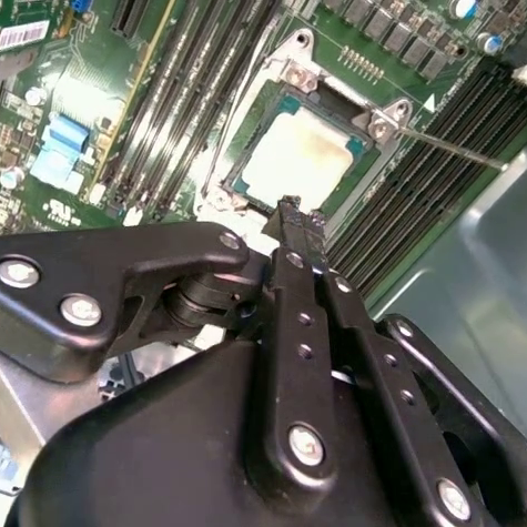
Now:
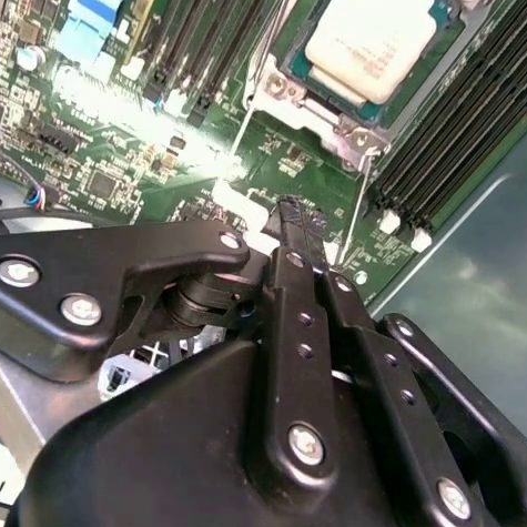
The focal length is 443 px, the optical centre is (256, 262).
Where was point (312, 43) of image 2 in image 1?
[248, 170]
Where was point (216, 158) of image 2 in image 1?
hidden
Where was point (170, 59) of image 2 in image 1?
[129, 179]
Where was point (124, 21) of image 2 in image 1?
[90, 148]
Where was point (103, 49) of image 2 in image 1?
[73, 169]
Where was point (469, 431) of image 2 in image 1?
on the gripper
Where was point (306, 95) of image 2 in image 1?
[247, 207]
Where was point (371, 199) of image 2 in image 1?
hidden
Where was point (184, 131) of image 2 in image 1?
hidden
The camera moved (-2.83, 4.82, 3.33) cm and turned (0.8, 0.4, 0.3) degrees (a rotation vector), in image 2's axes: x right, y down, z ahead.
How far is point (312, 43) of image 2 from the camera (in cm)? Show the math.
Match in image 1: (248, 170)
Lens distortion: small
Corrected for the turn = (248, 170) rotated by (-0.8, -0.4, -0.3) degrees = (244, 176)
Parallax in y = 176 − 43 = 133 px
Pixels from centre = 176 − 262 = -86 px
Depth = (focal length × move down − pixels from centre × move ahead) ÷ parallax = (443 × 4.82 − (-86) × 3.33) ÷ 133 = (2135.26 − (-286.38)) ÷ 133 = 2421.64 ÷ 133 = 18.2 cm
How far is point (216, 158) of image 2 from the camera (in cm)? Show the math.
Match in image 1: hidden, so can't triangulate
Depth ≈ 21.4 cm
